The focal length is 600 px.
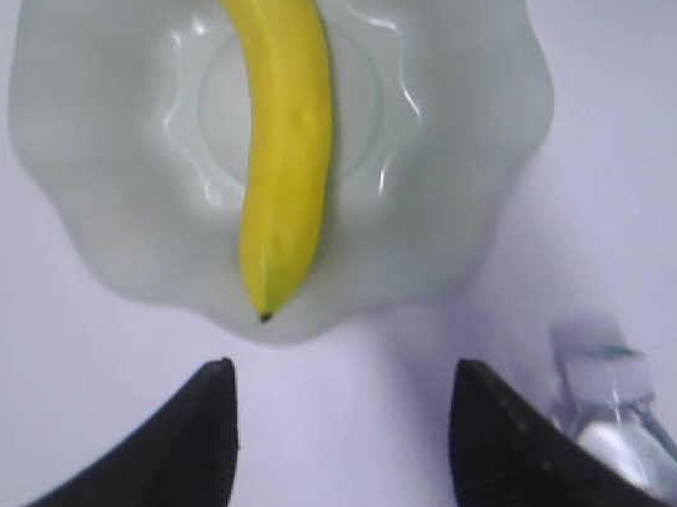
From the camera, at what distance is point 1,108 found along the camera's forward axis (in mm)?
292

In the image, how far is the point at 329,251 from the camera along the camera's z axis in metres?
0.28

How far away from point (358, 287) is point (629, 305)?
4.78 inches

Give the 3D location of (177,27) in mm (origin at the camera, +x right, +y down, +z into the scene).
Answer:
(-75, -105, 279)

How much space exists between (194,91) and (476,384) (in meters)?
0.23

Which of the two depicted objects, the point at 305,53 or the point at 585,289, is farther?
the point at 585,289

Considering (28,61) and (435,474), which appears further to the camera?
(435,474)

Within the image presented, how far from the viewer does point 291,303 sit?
0.29 m

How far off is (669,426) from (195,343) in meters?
0.22

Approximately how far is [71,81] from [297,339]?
0.15m

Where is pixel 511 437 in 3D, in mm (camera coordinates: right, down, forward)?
(25, 27, 89)

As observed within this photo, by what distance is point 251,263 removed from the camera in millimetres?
238

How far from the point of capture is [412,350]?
0.929 feet

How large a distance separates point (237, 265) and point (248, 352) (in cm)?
4.7

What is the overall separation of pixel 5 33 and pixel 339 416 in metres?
0.24

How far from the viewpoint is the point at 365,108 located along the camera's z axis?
0.912ft

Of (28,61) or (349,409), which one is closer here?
(28,61)

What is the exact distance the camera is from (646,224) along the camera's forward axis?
0.897ft

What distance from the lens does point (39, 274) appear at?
29.4 centimetres

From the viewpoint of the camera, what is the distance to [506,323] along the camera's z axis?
0.28 m

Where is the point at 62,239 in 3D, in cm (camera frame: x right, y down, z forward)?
(-13.4, -0.7, 29.3)
